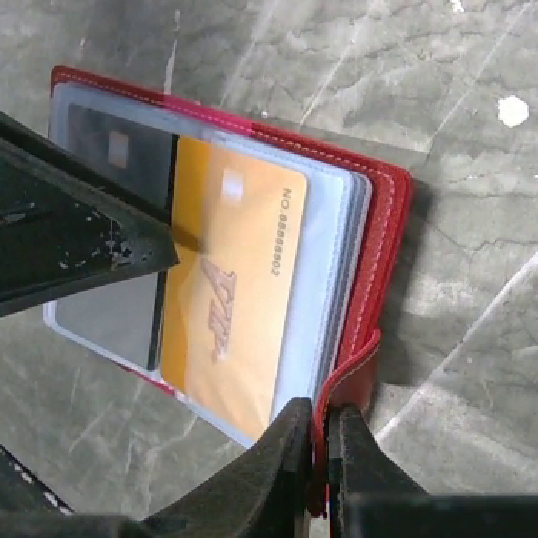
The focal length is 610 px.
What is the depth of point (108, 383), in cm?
25.4
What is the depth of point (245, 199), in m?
0.171
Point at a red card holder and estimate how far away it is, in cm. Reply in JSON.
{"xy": [352, 381], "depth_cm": 15.5}
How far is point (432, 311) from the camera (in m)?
0.163
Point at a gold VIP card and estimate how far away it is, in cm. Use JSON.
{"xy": [239, 205], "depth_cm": 17.3}
